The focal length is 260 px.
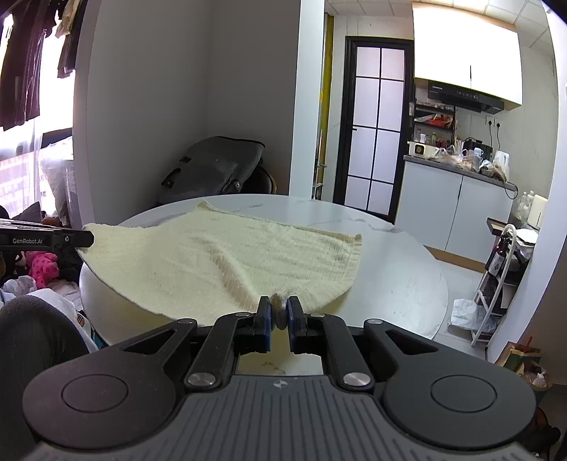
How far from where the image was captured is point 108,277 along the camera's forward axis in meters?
0.198

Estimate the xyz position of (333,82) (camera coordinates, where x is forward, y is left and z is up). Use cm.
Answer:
(228.8, -53.1, 159.3)

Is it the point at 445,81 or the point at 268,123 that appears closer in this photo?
the point at 268,123

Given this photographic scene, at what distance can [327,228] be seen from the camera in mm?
478

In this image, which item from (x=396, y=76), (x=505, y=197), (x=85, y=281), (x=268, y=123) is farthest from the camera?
(x=396, y=76)

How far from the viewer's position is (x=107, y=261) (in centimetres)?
22.3

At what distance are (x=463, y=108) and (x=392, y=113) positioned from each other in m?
0.717

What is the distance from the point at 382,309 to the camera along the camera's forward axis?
26.4 centimetres

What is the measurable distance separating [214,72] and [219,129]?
0.291 m

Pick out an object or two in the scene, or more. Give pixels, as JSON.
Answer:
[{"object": "pale yellow terry towel", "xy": [226, 262]}]

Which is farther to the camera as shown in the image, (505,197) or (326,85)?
(326,85)

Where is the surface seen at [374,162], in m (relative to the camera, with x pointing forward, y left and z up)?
(2.435, -0.926, 0.770)

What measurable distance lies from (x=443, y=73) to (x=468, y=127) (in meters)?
0.583

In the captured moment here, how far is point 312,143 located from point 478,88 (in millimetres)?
1577

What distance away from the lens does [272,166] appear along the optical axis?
105.6 cm

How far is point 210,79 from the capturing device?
1054mm

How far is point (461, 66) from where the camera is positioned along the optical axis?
52.83 inches

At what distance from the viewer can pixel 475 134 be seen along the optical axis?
5.726 feet
